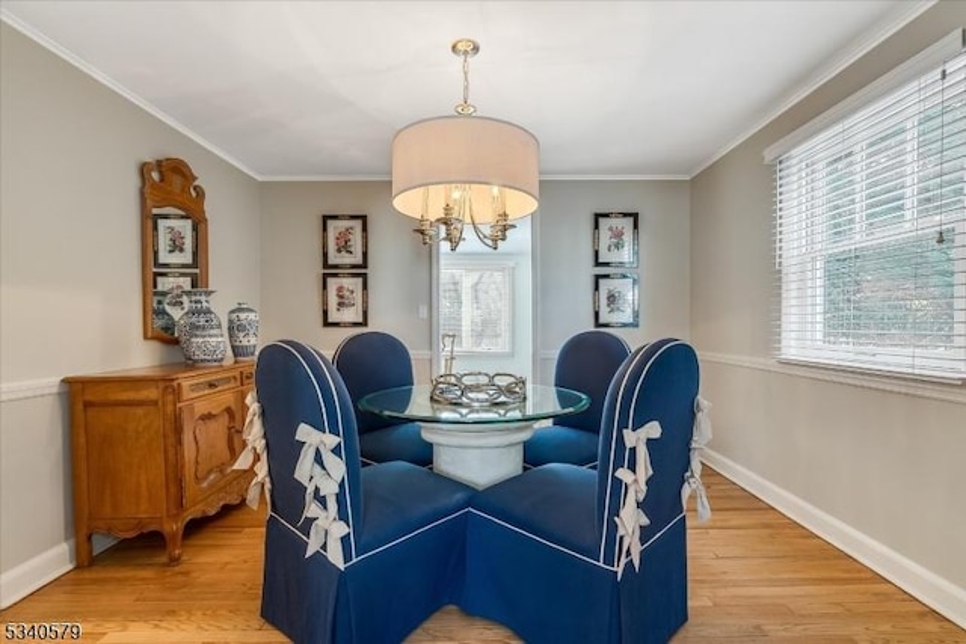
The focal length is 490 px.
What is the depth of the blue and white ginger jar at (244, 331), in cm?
293.9
